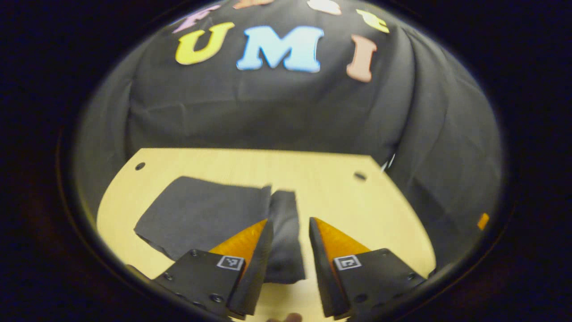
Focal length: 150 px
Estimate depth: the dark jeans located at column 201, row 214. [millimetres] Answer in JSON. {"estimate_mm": 224}
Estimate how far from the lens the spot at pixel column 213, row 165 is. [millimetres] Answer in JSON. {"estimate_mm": 491}
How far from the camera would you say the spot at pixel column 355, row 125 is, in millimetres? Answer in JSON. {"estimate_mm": 695}
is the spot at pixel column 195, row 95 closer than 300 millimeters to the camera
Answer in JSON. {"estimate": false}
